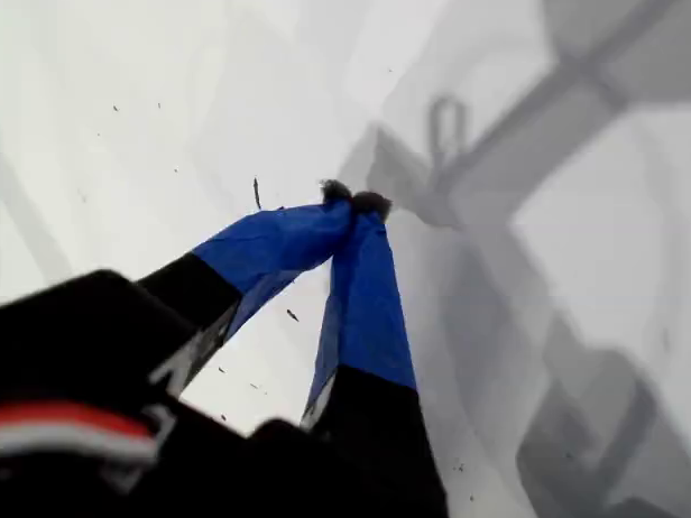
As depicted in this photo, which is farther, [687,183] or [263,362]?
[263,362]

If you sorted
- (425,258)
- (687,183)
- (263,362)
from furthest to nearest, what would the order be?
(263,362) > (425,258) > (687,183)

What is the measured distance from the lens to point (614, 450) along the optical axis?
0.14 meters

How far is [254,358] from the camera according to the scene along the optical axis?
0.22 meters

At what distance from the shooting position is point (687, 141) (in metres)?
0.11

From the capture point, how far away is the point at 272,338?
0.21 metres

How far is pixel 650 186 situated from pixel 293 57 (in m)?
0.10

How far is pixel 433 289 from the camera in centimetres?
15.6

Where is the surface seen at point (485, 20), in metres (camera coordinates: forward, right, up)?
(0.127, 0.032, 0.054)

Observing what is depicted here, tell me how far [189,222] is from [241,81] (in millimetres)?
68

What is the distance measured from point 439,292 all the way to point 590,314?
40 mm

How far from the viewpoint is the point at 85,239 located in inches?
11.44

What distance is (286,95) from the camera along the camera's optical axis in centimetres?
17.2

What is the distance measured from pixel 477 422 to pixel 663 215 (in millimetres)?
76

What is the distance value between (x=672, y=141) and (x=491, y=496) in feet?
0.35

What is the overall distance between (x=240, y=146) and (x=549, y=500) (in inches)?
5.73

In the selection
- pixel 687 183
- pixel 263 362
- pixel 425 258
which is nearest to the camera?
pixel 687 183

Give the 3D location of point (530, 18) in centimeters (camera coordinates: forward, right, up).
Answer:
(12.0, 4.0, 5.2)

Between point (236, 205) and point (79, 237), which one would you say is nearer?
point (236, 205)

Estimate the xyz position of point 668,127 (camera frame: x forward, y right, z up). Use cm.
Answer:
(11.0, 6.3, 2.6)

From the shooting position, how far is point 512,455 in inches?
6.05

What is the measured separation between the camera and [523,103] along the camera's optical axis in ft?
0.42

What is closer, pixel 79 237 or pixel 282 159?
pixel 282 159
